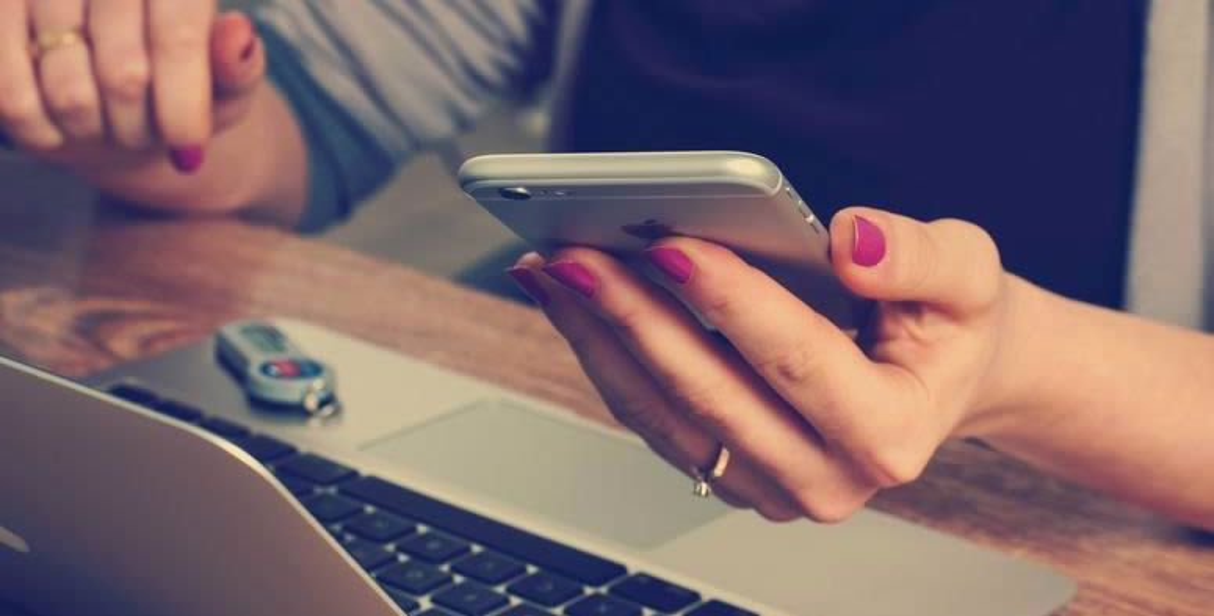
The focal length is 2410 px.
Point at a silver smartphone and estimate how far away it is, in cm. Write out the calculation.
Location: (666, 209)
Edge pixels: (462, 168), (829, 246)
Size in the image = √((829 − 462)² + (246 − 168)²) = 375 px
Actual size ≈ 7.7 cm
Depth = focal length × actual size / size in the image = 2410 × 7.7 / 375 = 49.5 cm
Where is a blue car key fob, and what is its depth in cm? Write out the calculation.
Location: (276, 369)
Edge pixels: (218, 331), (339, 408)
Size in the image = √((339 − 218)² + (408 − 331)²) = 143 px
Actual size ≈ 3.9 cm
Depth = focal length × actual size / size in the image = 2410 × 3.9 / 143 = 65.7 cm
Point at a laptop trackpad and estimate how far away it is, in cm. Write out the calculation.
Location: (553, 474)
Edge pixels: (368, 445), (729, 511)
Size in the image = √((729 − 368)² + (511 − 445)²) = 367 px
Actual size ≈ 9.5 cm
Depth = focal length × actual size / size in the image = 2410 × 9.5 / 367 = 62.4 cm
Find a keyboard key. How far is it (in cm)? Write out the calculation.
Location: (486, 530)
Edge pixels: (342, 486), (621, 574)
Size in the image = √((621 − 342)² + (574 − 486)²) = 293 px
Actual size ≈ 7.0 cm
Depth = focal length × actual size / size in the image = 2410 × 7.0 / 293 = 57.6 cm
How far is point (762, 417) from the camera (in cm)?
53.9
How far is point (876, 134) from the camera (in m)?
0.831
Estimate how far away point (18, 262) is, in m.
0.778
